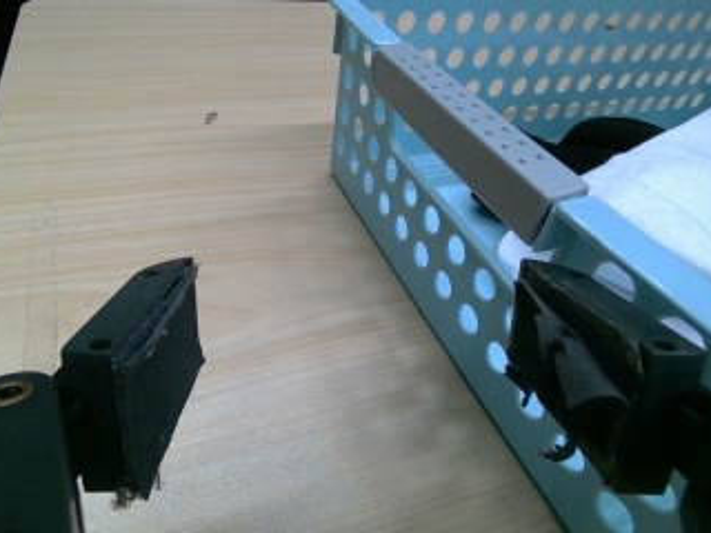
Along the camera's viewing axis, the grey handle near (472, 125) is 11.7cm out.
Along the camera's viewing axis, pixel (227, 158) is 24.2cm out.
The real-world distance between pixel (514, 21) and the grey handle near (472, 125) is approximately 14.9cm.
Seen from the camera, pixel (567, 505) lies at a depth of 13.4cm.
The estimated depth of pixel (674, 414) from the camera is 6.8cm.
From the lens, pixel (523, 183) is about 10.5cm away.
Subtracting the depth of pixel (114, 405) from that of pixel (134, 183) gives 15.2cm.
Pixel (514, 21) has a depth from the camera of 23.2cm.
